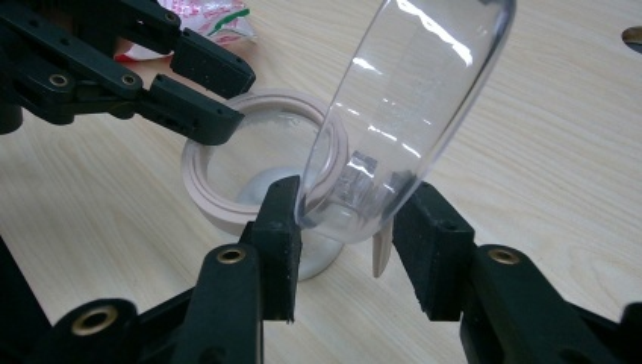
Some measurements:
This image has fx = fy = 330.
**What is the depth value of the surface at (595, 203)?**
22.9 cm

**Hey, which is nearer the camera, the surface at (583, 231) or the surface at (482, 261)?**
The surface at (482, 261)

**Could you estimate how far the lid at (409, 99) is from the camera?**
6.8 cm

**How much distance lies between the surface at (482, 261) and the lid at (409, 99), point to point?**
3.6 cm

